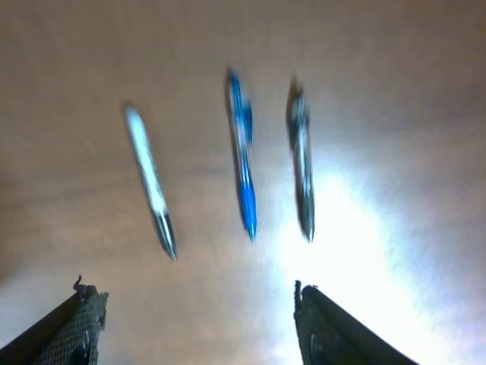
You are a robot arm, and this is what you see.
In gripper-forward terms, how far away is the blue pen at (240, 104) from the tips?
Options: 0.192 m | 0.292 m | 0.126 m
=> 0.192 m
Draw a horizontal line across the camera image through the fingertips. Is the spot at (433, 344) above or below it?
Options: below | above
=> below
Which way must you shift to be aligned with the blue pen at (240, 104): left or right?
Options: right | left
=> right
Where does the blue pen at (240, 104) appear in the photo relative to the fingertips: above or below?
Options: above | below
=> above
